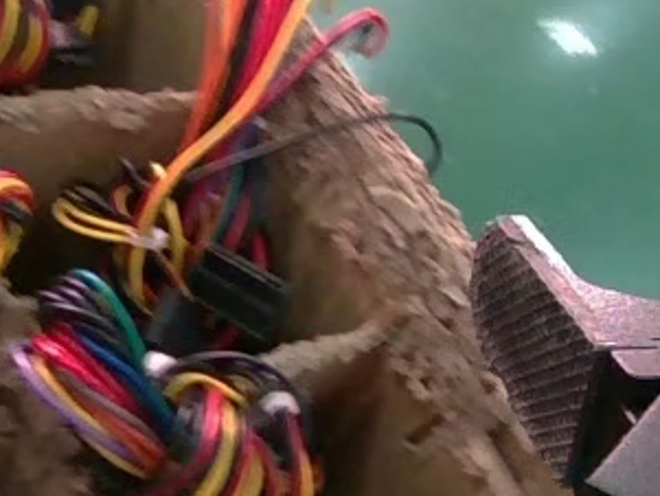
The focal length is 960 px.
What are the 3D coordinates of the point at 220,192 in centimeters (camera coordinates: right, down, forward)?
(-2.9, -1.5, 25.0)

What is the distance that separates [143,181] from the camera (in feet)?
0.815

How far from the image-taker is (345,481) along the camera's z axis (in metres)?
0.244

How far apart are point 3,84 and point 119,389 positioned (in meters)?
0.114

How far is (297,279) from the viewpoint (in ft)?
0.868

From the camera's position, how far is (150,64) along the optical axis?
321 mm

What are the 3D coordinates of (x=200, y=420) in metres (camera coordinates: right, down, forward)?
(-0.024, 0.032, 0.176)

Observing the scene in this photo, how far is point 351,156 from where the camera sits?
0.839 feet

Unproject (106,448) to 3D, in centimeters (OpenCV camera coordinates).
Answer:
(-3.9, 3.6, 16.7)

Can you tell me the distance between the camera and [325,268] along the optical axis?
0.843ft

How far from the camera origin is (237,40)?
0.240 m

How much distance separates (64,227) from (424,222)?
0.090m

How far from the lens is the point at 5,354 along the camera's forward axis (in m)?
0.199

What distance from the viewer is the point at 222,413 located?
0.179 m
